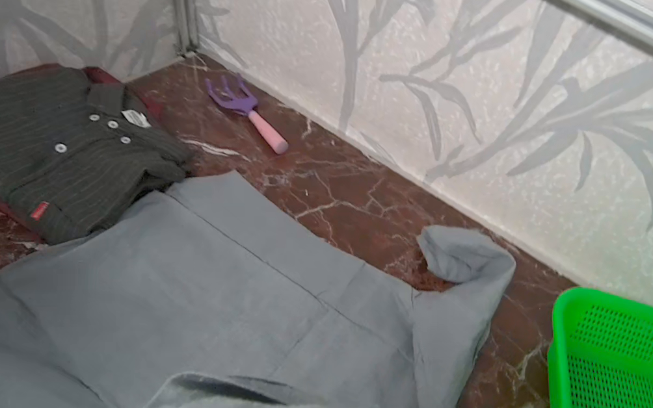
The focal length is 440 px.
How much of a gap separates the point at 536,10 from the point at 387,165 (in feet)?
1.197

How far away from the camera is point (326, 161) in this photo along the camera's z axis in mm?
832

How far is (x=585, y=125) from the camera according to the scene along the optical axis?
0.608m

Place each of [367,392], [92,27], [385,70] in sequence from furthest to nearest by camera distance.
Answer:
[92,27], [385,70], [367,392]

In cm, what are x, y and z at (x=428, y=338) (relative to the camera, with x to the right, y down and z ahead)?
(13.8, 17.0, 56.3)

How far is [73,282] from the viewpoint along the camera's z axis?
602 mm

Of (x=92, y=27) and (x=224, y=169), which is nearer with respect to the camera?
(x=224, y=169)

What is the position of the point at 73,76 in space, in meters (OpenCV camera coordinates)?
(-0.366, -0.174, 0.772)

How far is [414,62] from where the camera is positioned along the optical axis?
74.7cm

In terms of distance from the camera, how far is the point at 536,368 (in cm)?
57.9

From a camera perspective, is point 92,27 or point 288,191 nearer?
point 288,191

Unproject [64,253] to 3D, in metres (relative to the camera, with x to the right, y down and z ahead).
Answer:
(-0.314, 0.062, 0.618)

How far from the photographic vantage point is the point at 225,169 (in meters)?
0.786

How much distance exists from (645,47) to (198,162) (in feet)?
2.244

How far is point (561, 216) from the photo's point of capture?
0.700m

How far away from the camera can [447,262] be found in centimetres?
66.2

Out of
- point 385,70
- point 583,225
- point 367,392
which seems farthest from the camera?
point 385,70

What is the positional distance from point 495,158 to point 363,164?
0.799 feet

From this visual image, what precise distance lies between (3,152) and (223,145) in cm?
28.4

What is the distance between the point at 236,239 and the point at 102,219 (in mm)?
163

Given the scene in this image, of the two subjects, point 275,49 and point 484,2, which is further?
point 275,49

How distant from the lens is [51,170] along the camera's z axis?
66.6 centimetres

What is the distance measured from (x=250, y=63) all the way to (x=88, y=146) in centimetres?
39.8
